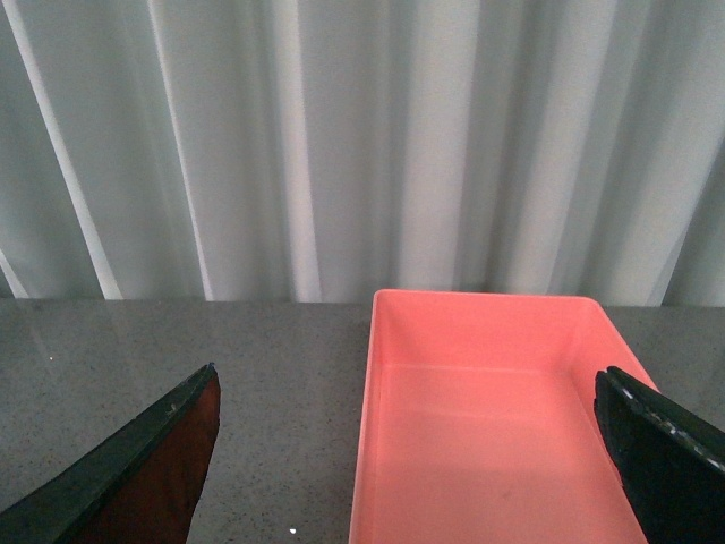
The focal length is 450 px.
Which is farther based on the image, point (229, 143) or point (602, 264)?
point (602, 264)

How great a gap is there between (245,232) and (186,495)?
0.595 metres

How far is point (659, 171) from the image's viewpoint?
0.566m

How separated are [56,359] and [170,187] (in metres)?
0.269

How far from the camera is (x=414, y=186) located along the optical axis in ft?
1.950

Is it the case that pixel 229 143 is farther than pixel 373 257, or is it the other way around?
pixel 373 257

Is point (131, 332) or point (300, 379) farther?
point (131, 332)

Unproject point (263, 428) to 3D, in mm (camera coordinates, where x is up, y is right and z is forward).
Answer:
(-158, -104, 470)

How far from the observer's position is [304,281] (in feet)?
2.207

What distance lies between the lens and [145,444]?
0.241 ft

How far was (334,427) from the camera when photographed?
0.469m

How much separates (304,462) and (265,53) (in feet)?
1.520

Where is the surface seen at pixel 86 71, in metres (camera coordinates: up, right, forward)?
(0.249, -0.335, 0.541)

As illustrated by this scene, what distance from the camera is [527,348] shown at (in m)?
0.529

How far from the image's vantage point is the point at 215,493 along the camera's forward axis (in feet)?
1.332

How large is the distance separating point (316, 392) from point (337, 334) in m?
0.115

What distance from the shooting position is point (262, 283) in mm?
710

